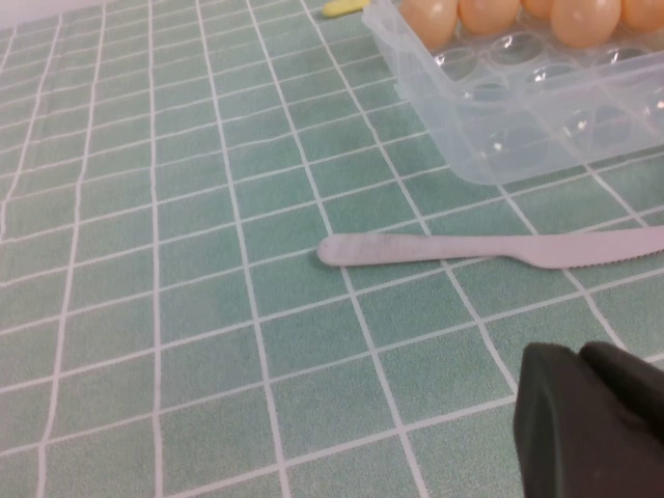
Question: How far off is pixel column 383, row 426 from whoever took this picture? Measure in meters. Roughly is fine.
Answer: 0.25 meters

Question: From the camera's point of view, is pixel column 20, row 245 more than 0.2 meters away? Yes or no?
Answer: Yes

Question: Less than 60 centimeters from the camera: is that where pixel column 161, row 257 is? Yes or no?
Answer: Yes

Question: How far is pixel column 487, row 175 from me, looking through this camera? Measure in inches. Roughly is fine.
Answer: 13 inches

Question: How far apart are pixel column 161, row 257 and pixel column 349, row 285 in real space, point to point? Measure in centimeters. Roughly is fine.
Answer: 11 centimeters

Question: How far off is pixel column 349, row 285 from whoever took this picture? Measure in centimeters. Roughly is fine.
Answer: 31 centimeters

